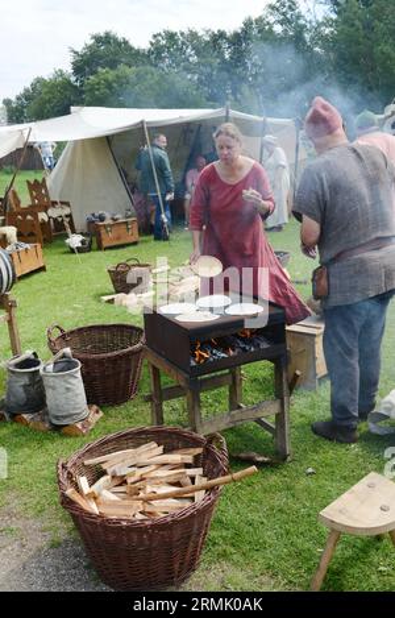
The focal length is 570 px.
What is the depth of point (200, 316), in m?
3.152
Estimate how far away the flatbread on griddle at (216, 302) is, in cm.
345.1
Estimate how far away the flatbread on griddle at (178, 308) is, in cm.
336.1
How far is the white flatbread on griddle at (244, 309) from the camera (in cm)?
326.3
